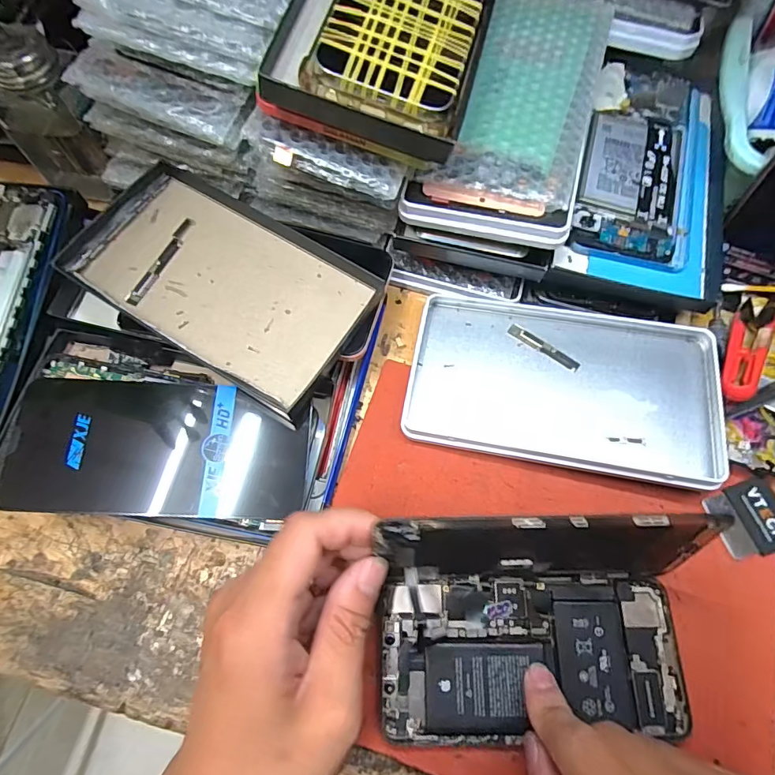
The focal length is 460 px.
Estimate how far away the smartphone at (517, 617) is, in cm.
21.1
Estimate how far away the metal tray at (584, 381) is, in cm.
28.9
